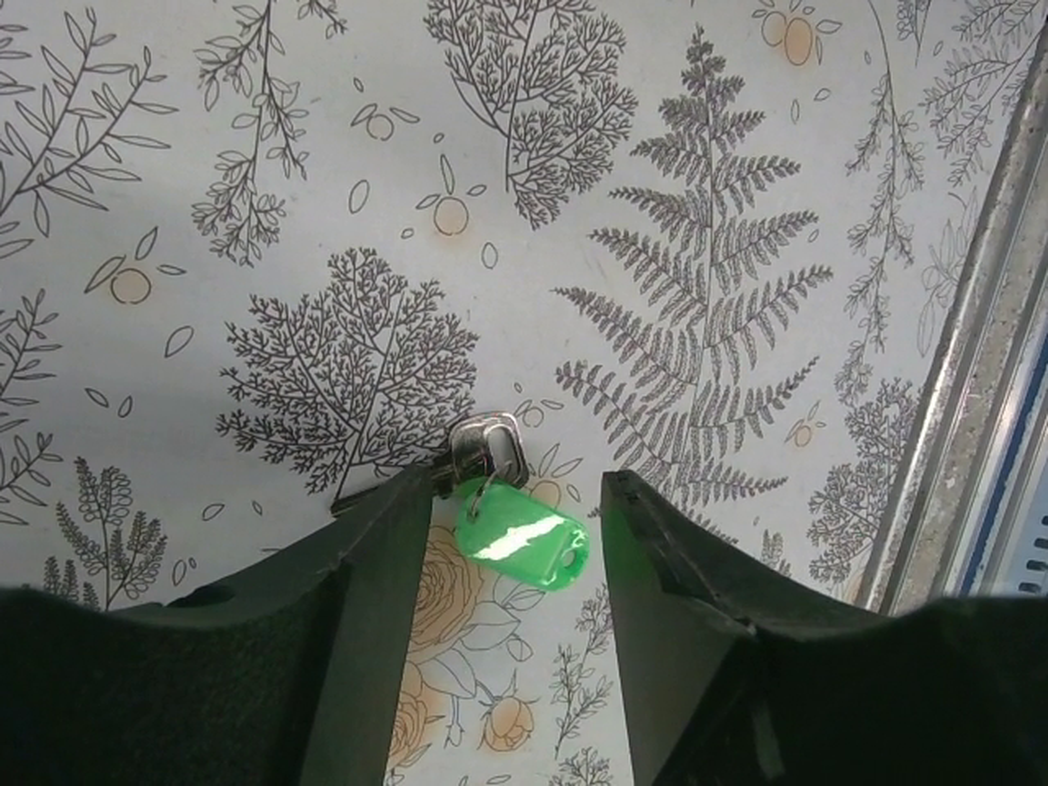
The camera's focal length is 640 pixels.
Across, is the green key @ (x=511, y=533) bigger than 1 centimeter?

Yes.

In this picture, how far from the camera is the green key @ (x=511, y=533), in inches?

6.6 inches or so.

